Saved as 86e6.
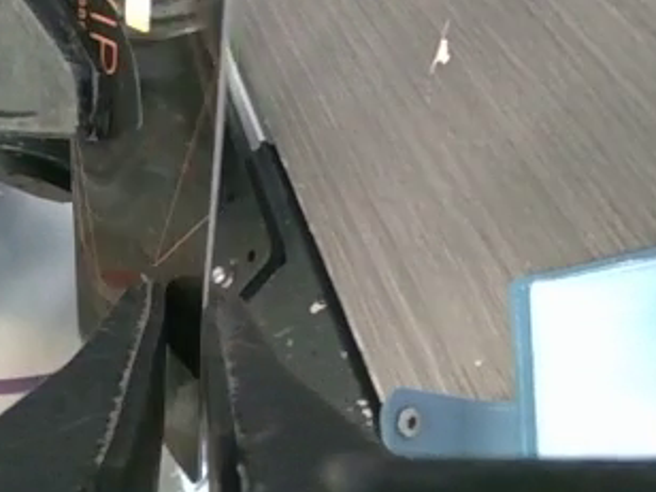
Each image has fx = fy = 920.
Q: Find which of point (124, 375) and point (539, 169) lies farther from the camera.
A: point (539, 169)
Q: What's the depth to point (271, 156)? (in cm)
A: 46.6cm
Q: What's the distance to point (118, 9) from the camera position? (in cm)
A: 15.2cm
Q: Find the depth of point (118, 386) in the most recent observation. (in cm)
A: 9.6cm
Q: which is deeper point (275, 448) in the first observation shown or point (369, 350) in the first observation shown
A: point (369, 350) in the first observation shown
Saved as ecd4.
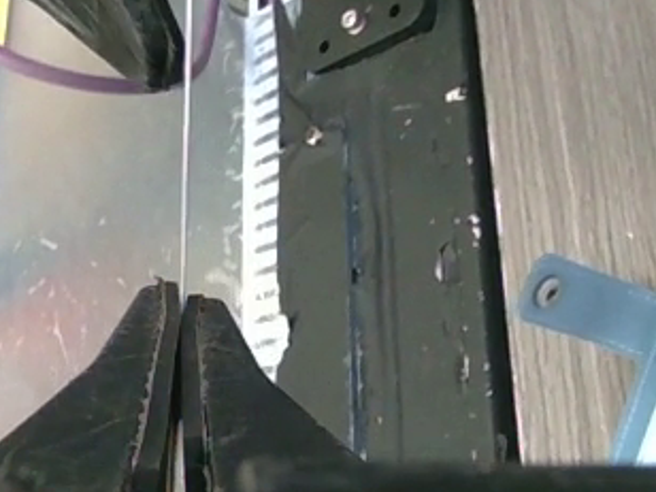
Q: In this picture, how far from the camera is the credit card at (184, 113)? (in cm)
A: 48.0cm
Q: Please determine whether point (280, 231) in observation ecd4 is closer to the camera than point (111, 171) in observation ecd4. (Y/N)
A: Y
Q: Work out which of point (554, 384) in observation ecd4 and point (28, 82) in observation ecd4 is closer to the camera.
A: point (554, 384) in observation ecd4
